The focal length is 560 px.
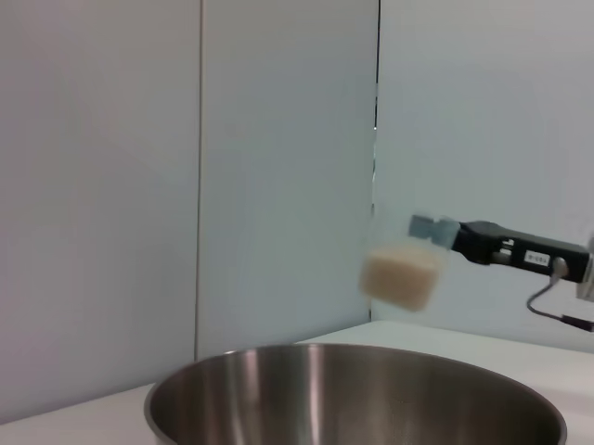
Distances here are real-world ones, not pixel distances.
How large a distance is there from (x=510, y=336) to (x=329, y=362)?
516 millimetres

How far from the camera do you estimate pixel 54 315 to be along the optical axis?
0.525 meters

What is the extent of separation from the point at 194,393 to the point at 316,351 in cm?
9.8

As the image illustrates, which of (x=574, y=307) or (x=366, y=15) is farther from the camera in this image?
(x=366, y=15)

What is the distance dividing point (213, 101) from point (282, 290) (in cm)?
27.3

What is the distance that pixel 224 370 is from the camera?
0.375 meters

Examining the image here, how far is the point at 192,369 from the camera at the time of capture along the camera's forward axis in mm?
354

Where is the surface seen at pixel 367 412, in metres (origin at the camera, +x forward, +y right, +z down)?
(0.393, 0.053, 0.130)

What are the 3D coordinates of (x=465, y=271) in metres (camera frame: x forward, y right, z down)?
(0.866, 0.266, 0.071)

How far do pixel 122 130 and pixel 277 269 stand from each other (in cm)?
29.4

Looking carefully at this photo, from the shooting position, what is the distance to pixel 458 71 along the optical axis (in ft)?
2.859

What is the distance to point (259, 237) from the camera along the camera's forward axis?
73.5 cm

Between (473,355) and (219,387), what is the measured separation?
47.4 cm

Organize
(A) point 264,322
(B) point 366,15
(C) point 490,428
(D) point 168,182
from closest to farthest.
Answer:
(C) point 490,428, (D) point 168,182, (A) point 264,322, (B) point 366,15

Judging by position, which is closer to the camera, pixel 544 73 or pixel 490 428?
pixel 490 428

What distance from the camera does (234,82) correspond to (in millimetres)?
689

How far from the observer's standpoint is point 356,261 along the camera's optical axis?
92.1cm

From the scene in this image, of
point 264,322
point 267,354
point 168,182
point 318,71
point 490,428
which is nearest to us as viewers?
point 490,428

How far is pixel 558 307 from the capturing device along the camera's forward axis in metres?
0.787

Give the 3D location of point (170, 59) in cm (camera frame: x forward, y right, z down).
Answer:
(61.2, -12.9, -17.8)

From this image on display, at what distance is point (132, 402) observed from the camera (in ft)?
1.793

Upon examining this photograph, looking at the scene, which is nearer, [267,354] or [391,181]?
[267,354]

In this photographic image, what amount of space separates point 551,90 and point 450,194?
200 mm
